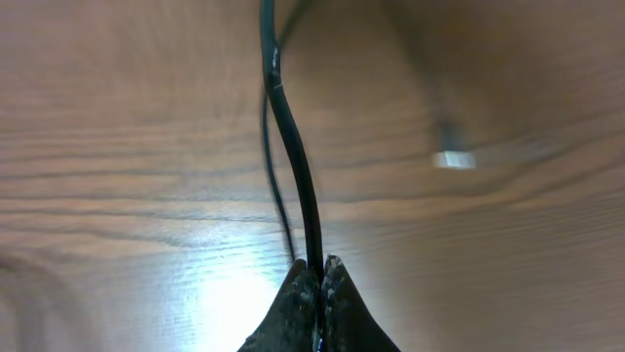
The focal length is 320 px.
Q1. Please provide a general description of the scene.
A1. A dark cable runs down through the view towards a pair of black gripper fingers at the bottom edge. Behind it is a brown wood-grain surface with a bright patch of glare. Much of the background is out of focus, including what appears to be a cable end with a pale tip on the right.

Q2. Is the spot at pixel <606, 235> further away from the camera than the spot at pixel <144, 18>? Format: JSON
A2. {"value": true}

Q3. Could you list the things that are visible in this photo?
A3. Black gripper fingers, a dark cable, a blurred cable end with a pale tip, and a wood-grain surface are visible.

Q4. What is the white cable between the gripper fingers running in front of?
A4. The cable is black, and it runs in front of a wood-grain surface.

Q5. Checking: how far is the spot at pixel <621, 199> from my camera right now? Give it in cm. Format: JSON
A5. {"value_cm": 24.8}

